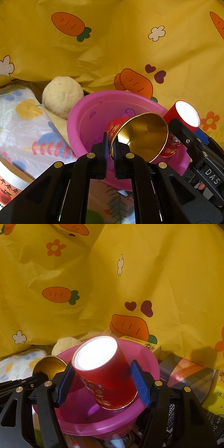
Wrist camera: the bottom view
Determine the additional camera distance of the surface at (16, 321) over the surface at (134, 257). Use centimetres. 7.3 cm
How far from the camera would you say the dark striped packet at (187, 372) is in centimetres? 19.1 cm
The surface at (50, 322) closer than the surface at (23, 329)? Answer yes or no. no
The surface at (16, 321) to the dark striped packet at (187, 372), how far in centimetres? 58.1 cm
Determine whether the surface at (71, 263) is positioned at a distance of less than 20 cm from the camera. Answer yes or no. no
